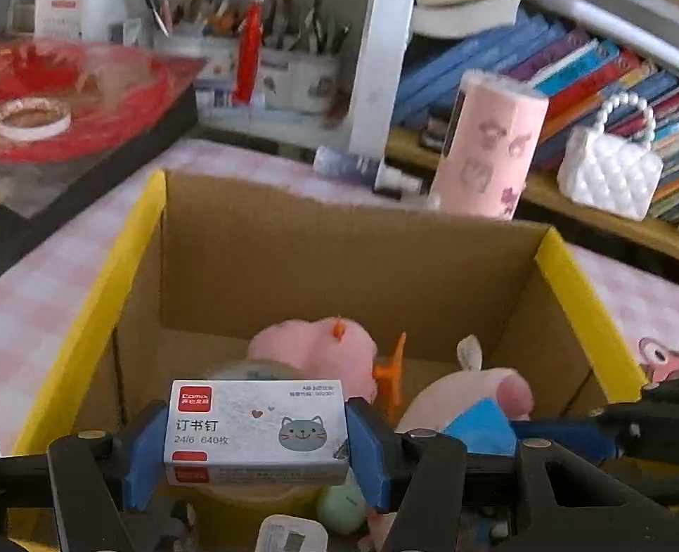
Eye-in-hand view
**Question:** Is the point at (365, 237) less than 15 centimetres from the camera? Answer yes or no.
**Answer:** No.

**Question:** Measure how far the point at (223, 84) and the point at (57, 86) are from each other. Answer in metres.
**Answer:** Roughly 0.238 metres in a straight line.

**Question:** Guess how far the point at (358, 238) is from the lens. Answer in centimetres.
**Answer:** Estimated at 30.2 centimetres.

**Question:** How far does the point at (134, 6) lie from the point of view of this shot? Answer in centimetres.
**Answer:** Roughly 69.0 centimetres from the viewpoint.

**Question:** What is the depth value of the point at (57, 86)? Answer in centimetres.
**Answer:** Roughly 51.5 centimetres from the viewpoint.

